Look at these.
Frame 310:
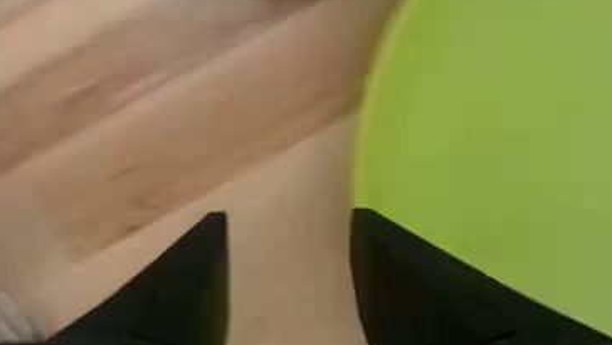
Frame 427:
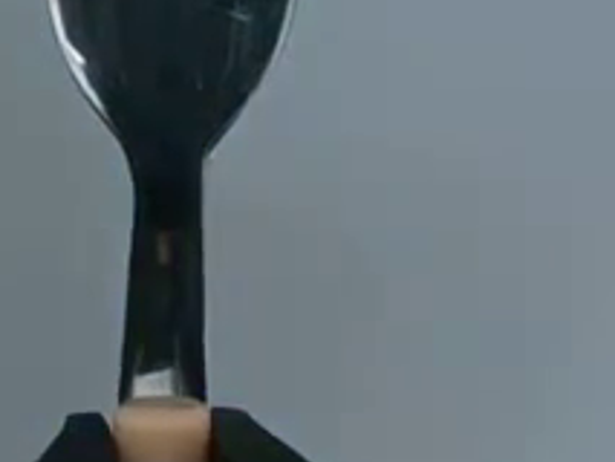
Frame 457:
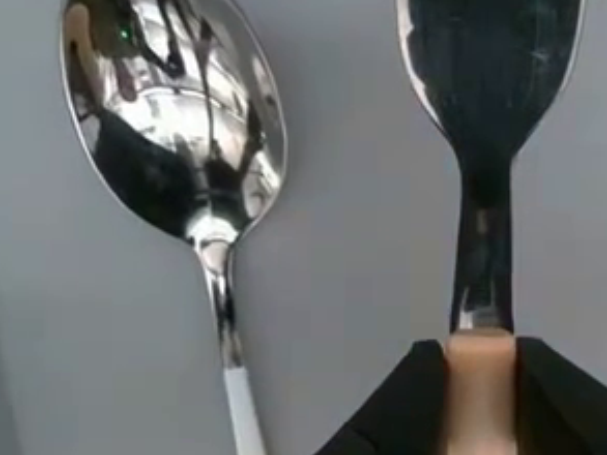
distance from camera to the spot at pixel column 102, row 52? 12.1cm
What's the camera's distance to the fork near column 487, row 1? 9.4cm
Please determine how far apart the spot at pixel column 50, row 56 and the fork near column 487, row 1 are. 8.8cm
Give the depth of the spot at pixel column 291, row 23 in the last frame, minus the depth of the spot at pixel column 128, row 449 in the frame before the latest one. 4.3cm
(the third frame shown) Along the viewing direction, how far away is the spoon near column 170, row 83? 12.2cm
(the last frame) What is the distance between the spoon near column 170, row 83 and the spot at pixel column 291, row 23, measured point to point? 3.0cm
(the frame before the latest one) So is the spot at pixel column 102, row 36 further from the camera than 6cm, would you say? Yes
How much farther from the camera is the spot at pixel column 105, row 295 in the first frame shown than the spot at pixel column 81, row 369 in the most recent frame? 6.4cm
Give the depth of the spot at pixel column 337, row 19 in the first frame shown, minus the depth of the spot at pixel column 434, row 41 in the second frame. 5.3cm
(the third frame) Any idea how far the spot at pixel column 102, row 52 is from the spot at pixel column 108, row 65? 0.2cm
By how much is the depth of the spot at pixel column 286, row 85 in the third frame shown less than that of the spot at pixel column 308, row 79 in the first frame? 7.9cm
